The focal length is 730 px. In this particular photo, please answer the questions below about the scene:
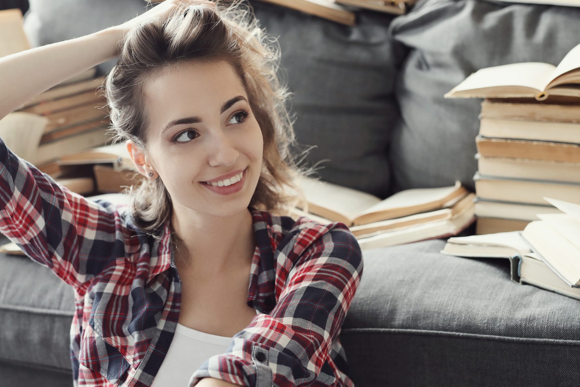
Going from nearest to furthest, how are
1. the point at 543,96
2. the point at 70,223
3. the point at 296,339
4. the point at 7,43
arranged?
1. the point at 296,339
2. the point at 70,223
3. the point at 543,96
4. the point at 7,43

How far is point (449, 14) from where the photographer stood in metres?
1.53

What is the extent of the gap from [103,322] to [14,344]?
44 centimetres

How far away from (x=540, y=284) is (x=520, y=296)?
0.05 meters

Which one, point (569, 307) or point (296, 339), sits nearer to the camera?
point (296, 339)

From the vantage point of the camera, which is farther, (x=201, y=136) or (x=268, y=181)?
(x=268, y=181)

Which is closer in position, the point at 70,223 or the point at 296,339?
the point at 296,339

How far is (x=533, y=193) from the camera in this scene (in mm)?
1380

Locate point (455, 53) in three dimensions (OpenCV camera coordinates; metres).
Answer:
(0.34, -0.29, 1.49)

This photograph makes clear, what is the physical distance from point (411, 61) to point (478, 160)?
11.7 inches

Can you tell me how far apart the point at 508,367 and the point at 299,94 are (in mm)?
784

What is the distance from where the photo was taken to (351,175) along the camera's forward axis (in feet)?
5.42

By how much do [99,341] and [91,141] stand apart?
824mm

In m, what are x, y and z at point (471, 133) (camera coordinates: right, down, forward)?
(0.37, -0.12, 1.48)

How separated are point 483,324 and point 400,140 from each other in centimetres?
60

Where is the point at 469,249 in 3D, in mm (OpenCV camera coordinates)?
(317, 98, 1299)

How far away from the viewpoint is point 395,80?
5.38 feet

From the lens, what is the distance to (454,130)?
1.50m

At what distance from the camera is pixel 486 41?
4.80 ft

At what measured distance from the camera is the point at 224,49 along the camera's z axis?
1.02 meters

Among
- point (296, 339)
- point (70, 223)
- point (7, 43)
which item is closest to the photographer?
point (296, 339)

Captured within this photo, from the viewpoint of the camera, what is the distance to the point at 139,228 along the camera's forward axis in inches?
44.3

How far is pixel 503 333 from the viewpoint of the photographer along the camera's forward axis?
1092 millimetres
